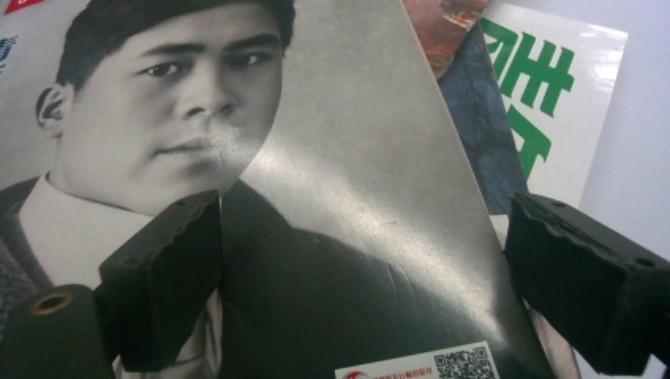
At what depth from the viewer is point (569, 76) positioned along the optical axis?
0.141 meters

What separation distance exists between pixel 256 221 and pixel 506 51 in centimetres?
13.2

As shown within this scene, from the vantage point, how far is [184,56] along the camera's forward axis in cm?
12.8

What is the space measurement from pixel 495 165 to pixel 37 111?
0.558ft

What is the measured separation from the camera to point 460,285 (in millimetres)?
85

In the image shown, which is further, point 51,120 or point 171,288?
point 51,120

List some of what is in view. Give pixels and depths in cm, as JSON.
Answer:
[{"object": "cover", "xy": [340, 196], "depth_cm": 9.7}]

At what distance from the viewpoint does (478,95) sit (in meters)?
0.131

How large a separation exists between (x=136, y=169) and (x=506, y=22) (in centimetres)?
16.8

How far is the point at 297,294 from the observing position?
0.088 metres

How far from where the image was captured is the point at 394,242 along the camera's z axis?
0.091 metres

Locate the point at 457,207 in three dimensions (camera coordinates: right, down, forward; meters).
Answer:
(0.033, 0.005, 0.093)

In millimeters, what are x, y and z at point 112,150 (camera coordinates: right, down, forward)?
(-73, -12, 112)

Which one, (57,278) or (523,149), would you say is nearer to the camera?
(57,278)

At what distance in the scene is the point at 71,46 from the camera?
14.6 centimetres

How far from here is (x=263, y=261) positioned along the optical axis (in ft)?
0.302

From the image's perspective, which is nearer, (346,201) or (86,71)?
(346,201)

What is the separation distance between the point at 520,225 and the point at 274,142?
2.80 inches
